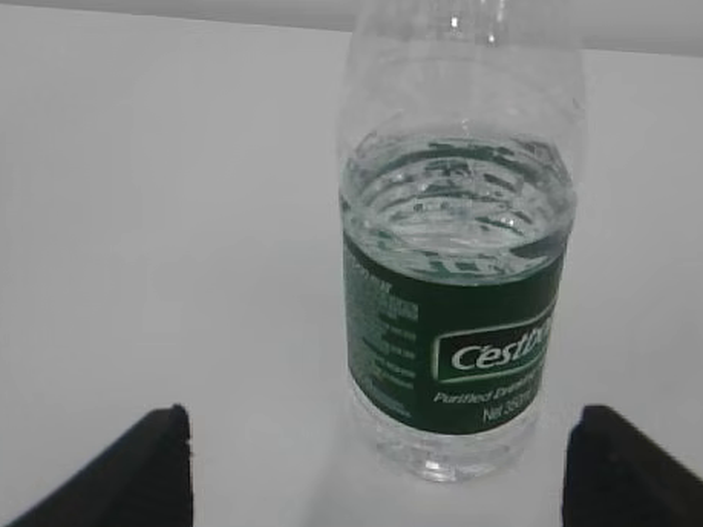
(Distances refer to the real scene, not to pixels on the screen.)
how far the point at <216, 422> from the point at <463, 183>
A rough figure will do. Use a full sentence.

The real-world distance between the point at <216, 422> and the point at <463, 183> is approximately 5 inches.

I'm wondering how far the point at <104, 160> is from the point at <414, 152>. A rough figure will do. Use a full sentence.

The estimated distance from the point at <104, 160> to the point at <414, 152> is 10 inches.

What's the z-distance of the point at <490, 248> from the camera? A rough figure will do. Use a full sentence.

In this image, the depth of the point at <490, 248> is roughly 7 inches.

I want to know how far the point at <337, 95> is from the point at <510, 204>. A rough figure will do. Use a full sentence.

The Euclidean distance from the point at <337, 95> to the point at <510, 204> measures 11 inches.

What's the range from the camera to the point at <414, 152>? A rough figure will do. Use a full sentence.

The point at <414, 152> lies at roughly 7 inches from the camera.

